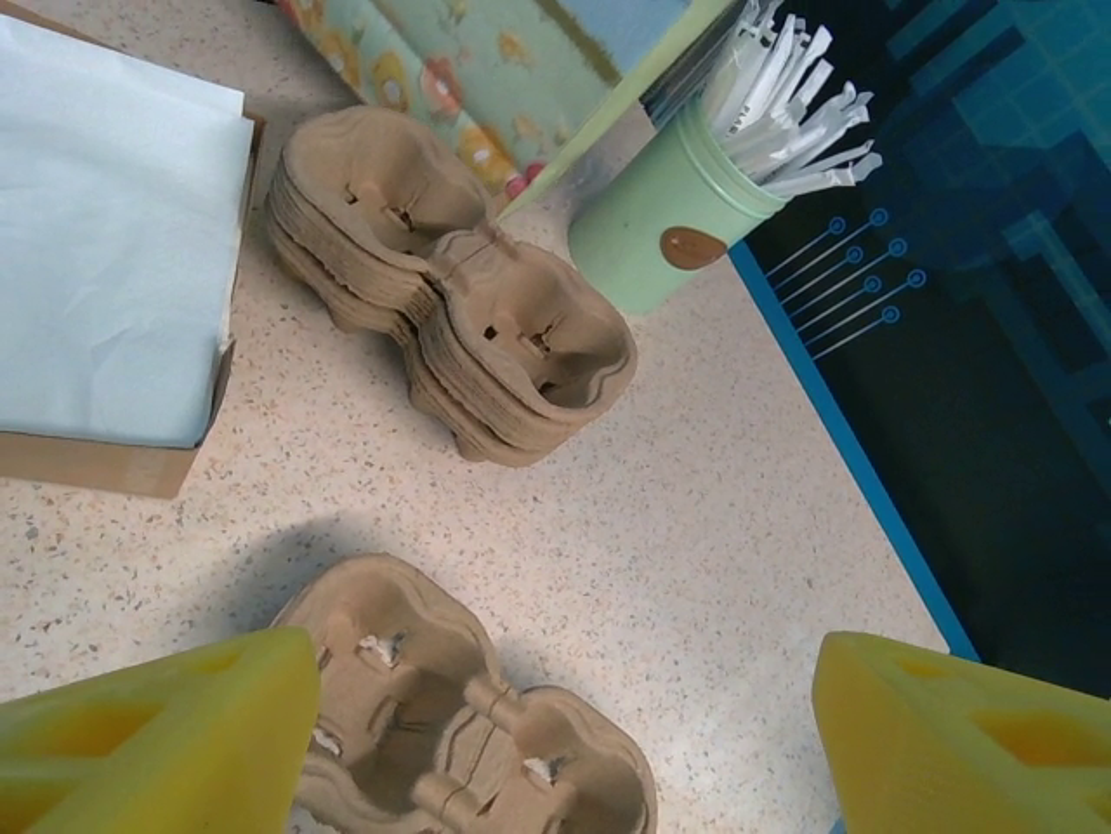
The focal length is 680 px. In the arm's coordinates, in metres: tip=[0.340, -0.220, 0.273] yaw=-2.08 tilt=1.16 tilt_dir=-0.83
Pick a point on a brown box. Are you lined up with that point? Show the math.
Brown box: at (141, 469)
Where the gripper would land if lowered straight down: (193, 784)
Error right in the image ≈ -0.059 m
Error up in the image ≈ 0.111 m
Image right, in the arm's axes = (cos(yaw), sin(yaw)) = (cos(-2.08), sin(-2.08)) = (-0.487, -0.873)
Image up, in the arm's axes = (-sin(yaw), cos(yaw)) = (0.873, -0.487)
Move = error right × image right + error up × image up = -0.059 × (-0.487, -0.873) + 0.111 × (0.873, -0.487) = (0.126, -0.003) m
Goal = tip + move = (0.340, -0.220) + (0.126, -0.003) = (0.466, -0.223) m
Distance to move = √(0.126² + (-0.003)²) = 0.126 m
Lined up (within 0.02 m)? 0.126 ≥ 0.02, so no
